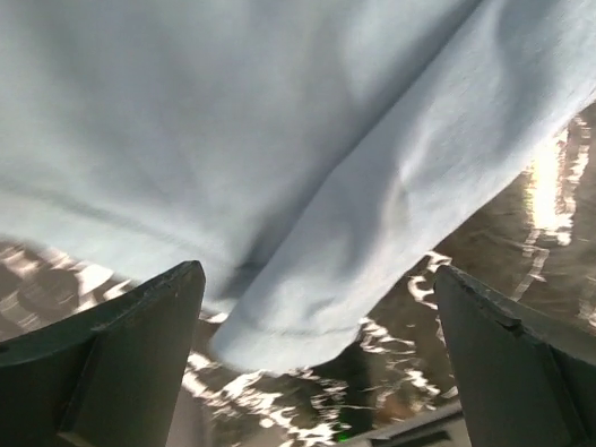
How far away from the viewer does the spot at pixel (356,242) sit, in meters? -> 0.163 meters
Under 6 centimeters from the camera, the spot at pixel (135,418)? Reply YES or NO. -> NO
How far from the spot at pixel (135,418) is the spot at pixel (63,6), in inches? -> 4.1 inches
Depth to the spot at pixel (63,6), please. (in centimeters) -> 11.5 centimeters
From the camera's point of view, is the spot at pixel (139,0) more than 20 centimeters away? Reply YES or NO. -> NO
